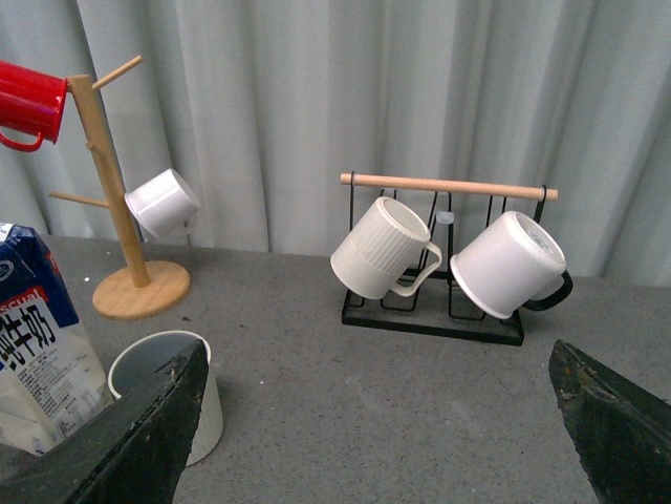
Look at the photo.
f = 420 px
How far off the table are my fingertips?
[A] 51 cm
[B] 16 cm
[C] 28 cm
C
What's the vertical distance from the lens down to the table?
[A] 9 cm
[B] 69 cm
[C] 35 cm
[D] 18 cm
C
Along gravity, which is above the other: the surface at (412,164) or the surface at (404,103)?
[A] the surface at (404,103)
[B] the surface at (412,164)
A
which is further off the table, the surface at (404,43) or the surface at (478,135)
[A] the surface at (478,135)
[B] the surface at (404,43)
B
